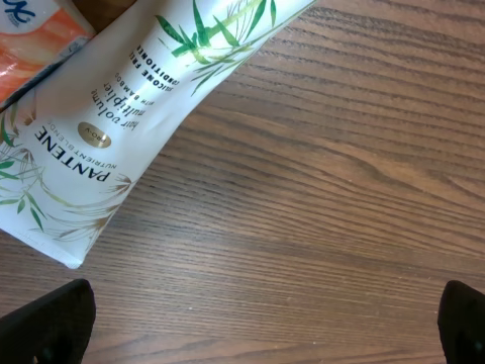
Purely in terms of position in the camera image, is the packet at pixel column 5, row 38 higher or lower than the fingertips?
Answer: higher
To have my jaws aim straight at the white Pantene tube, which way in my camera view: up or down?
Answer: up
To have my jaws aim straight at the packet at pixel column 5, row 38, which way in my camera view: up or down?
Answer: up
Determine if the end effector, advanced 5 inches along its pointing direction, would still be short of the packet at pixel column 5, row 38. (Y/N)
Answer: N
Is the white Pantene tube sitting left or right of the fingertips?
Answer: left
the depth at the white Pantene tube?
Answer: 5.2 inches
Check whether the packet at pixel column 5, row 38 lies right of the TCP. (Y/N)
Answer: N
